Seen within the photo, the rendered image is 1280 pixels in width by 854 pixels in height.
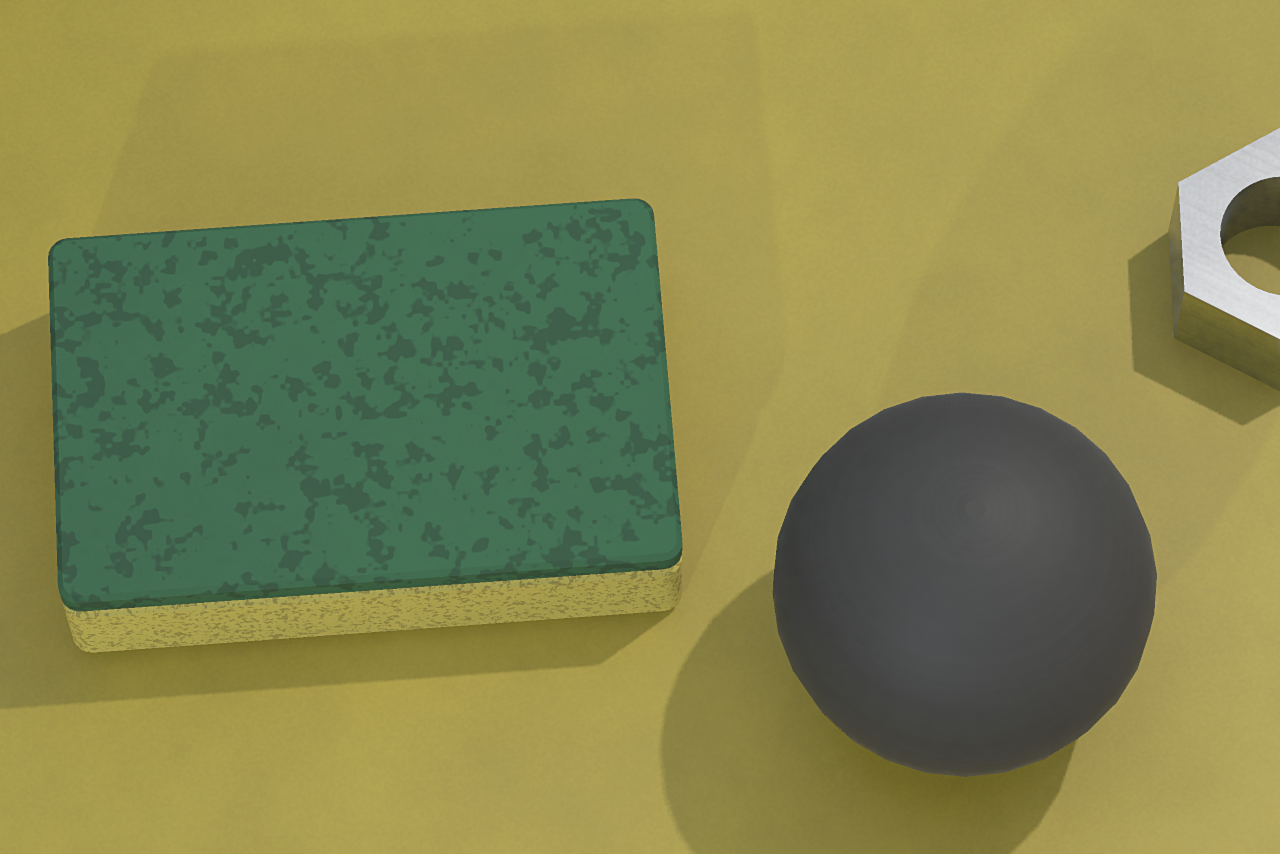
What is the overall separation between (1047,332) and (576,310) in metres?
0.091

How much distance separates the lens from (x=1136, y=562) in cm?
83.0

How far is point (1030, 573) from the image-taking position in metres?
0.815

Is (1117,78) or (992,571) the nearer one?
(992,571)

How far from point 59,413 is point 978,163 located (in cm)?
18.1

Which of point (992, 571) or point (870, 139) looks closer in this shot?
point (992, 571)

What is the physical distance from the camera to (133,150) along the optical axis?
0.920m

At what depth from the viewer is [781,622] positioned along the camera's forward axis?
0.840 metres

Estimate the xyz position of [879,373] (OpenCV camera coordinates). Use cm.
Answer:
(4.4, -1.0, 90.1)

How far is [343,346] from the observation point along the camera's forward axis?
2.866 feet

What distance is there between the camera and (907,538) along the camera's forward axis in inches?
32.17

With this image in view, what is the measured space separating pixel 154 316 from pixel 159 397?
1.6 centimetres

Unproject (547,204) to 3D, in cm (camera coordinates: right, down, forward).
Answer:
(-1.7, -4.1, 88.6)

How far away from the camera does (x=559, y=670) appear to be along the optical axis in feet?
2.877

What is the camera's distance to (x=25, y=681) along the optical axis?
0.876 metres

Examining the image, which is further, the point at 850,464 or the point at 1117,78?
the point at 1117,78

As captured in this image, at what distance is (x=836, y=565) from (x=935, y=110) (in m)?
0.132
